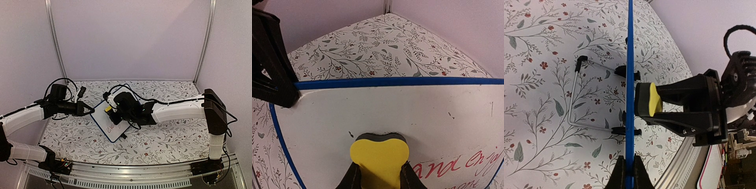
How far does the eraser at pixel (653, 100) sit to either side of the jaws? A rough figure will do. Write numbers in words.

right by twenty-six millimetres

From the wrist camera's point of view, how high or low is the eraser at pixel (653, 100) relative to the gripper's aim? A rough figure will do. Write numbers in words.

up by eighteen millimetres

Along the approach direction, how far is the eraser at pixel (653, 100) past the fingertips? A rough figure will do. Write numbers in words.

sixty-four millimetres

